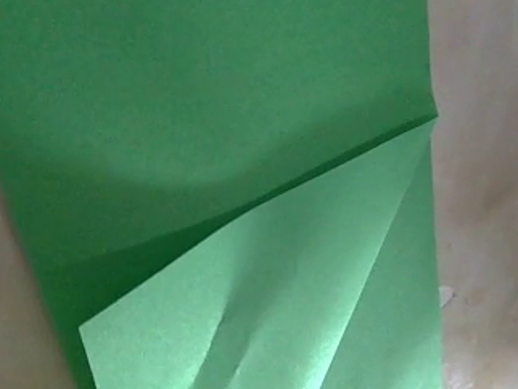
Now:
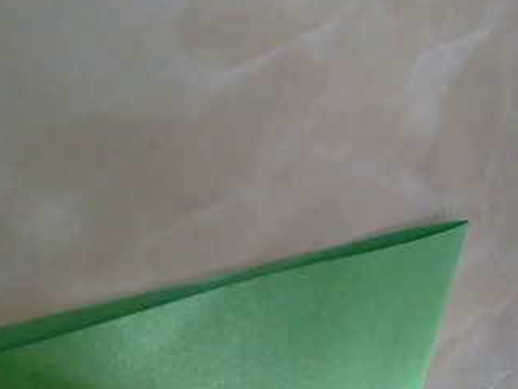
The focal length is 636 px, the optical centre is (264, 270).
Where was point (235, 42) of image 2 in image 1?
out of view
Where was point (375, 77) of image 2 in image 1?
out of view
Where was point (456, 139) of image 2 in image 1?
out of view
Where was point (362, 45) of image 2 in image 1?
out of view
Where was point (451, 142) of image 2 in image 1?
out of view
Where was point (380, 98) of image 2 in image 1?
out of view
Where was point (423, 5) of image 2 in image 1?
out of view
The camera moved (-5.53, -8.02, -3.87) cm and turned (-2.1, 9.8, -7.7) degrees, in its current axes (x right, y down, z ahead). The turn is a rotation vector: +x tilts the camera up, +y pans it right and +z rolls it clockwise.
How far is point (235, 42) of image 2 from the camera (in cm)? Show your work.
Same point in image 1: out of view, so can't triangulate
Estimated depth ≈ 6.4 cm
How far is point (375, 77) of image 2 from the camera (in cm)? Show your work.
Same point in image 1: out of view, so can't triangulate
Estimated depth ≈ 8.2 cm
